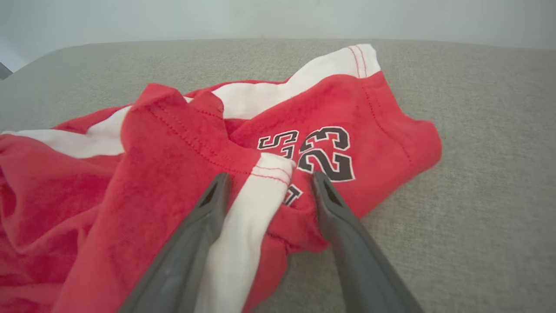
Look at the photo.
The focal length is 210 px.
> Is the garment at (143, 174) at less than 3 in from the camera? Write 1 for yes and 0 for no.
0
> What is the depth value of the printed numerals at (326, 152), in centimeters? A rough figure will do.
12 cm
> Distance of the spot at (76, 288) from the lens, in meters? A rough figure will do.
0.08 m
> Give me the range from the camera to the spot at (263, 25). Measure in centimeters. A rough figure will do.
40 cm
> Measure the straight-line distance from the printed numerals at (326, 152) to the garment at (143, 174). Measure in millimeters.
94 mm
